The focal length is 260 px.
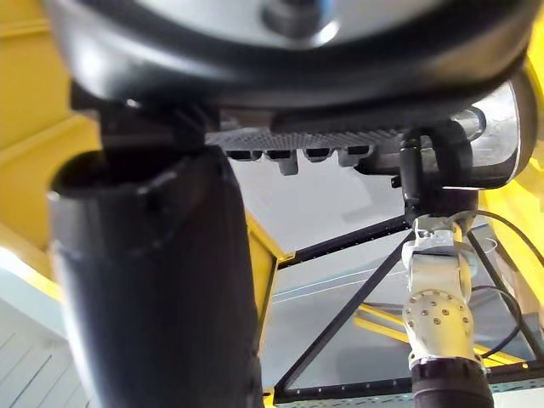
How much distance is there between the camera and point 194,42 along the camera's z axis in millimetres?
52

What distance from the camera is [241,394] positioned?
68 millimetres

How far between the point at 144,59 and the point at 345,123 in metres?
0.050

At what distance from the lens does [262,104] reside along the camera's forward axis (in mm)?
62

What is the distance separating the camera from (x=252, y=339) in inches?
3.02

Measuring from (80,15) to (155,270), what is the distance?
5.1 cm

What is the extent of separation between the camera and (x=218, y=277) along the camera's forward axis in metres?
0.061

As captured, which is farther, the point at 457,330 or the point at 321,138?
the point at 457,330

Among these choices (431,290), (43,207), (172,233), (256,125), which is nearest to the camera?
(172,233)

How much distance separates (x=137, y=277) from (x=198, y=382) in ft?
0.091

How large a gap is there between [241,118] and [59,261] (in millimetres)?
50

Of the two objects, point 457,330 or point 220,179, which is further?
point 457,330

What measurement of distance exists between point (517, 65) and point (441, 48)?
2.9 centimetres

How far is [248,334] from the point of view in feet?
0.240

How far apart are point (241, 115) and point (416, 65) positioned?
0.042 m

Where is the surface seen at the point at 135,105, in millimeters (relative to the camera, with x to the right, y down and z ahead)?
(-34, -25, 61)

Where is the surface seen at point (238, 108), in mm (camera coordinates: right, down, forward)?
(-10, -25, 64)

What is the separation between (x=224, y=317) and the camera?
2.40 inches

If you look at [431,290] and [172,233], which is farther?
[431,290]

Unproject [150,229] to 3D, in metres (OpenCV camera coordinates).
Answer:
(-0.023, 0.003, 0.046)

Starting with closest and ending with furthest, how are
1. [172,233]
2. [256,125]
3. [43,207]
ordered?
[172,233]
[256,125]
[43,207]

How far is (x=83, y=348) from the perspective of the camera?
50mm

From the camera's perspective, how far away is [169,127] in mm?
59
